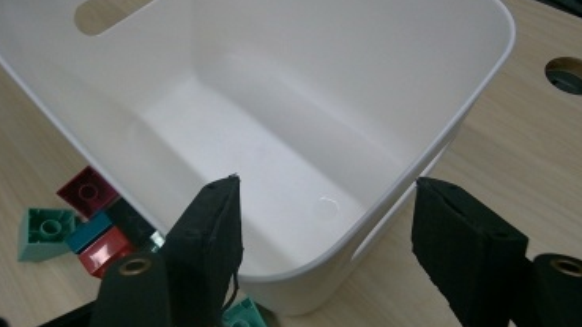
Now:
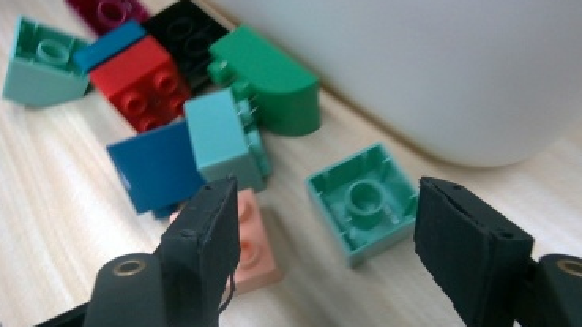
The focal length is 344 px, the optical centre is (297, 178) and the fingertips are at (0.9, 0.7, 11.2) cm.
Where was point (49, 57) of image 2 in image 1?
[47, 232]
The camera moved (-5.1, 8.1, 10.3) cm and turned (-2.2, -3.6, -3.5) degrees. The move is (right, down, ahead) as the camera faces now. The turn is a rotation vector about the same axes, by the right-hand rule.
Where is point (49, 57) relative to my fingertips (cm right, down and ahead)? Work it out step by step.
Same point in image 1: (47, 232)
Lens distortion: small
Without the rotation = (47, 232) rotated by (2.2, 3.6, 3.5) degrees = (77, 203)
Shift in y = 203 - 57 = 146 px
Pixels from centre = 203 - 178 = 25 px
Depth = (focal length * move down - pixels from centre * move ahead) / shift = (344 * 8.1 - 25 * 10.3) / 146 = (2786.4 - 257.5) / 146 = 2528.9 / 146 = 17.3 cm
Right of the camera = (x - centre x) * depth / focal length = (49 - 297) * 17.3 / 344 = -12.5 cm
Down from the camera = (y - centre y) * depth / focal length = (57 - 178) * 17.3 / 344 = -6.1 cm
From the fingertips = (right, down, depth) - fingertips = (-12.5, -6.1, 17.3) - (0.9, 0.7, 11.2) = (-13.4, -6.8, 6.1) cm
Between the fingers? no
